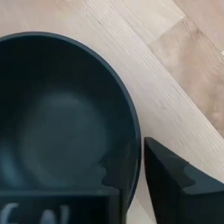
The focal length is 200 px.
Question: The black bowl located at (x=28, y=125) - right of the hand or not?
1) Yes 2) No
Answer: 2) No

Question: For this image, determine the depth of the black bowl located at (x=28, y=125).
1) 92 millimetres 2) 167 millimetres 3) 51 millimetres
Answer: 2) 167 millimetres

